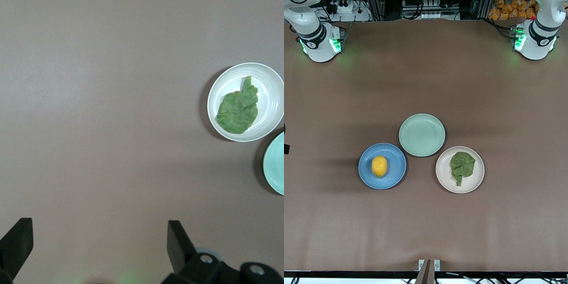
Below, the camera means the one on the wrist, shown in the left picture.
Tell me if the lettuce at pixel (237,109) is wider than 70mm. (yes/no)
yes
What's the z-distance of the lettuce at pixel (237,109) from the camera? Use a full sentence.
Relative to the camera, the lettuce at pixel (237,109) sits at a depth of 584mm.
